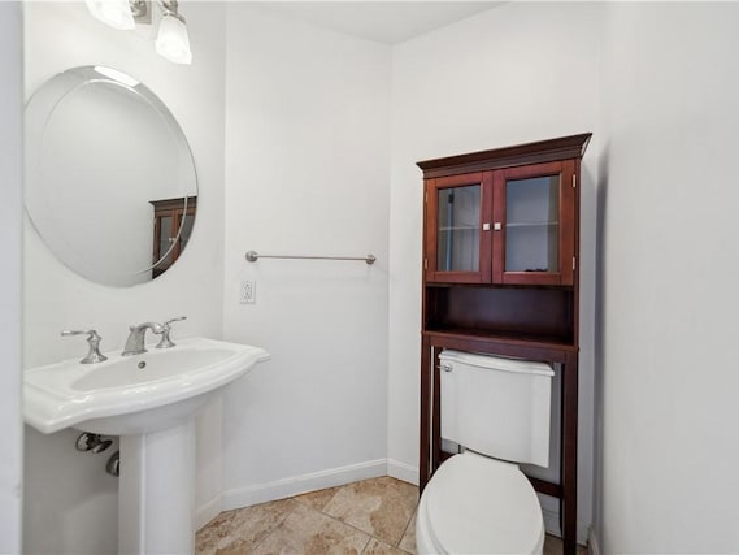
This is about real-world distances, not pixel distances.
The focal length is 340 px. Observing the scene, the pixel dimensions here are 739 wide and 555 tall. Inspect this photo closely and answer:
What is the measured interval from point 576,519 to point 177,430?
1457 millimetres

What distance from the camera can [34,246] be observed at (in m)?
1.07

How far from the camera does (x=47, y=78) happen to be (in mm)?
1100

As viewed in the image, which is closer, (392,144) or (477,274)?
(477,274)

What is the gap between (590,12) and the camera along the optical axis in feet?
4.74

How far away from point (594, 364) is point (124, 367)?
70.6 inches

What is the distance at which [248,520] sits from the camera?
1572 mm

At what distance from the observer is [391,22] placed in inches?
69.7

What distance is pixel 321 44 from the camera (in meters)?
1.80

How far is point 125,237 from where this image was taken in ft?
4.29

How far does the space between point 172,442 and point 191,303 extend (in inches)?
23.6

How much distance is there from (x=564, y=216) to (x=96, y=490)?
195 centimetres

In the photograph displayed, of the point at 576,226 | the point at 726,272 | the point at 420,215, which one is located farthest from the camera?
the point at 420,215

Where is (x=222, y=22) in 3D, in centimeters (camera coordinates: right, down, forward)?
(-67, -117, 159)

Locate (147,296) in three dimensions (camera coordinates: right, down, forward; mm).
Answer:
(-867, 77, 1355)

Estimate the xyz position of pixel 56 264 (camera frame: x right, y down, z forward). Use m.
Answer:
(-1.01, -0.04, 1.12)

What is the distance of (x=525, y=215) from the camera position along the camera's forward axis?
139cm

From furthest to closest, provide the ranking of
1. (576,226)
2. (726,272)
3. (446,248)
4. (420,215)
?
(420,215) > (446,248) > (576,226) > (726,272)

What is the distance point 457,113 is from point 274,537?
2.16 meters

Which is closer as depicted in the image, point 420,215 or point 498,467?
point 498,467

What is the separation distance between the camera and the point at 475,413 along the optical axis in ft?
4.65

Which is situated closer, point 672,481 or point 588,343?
point 672,481

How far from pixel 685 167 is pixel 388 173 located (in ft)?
4.81
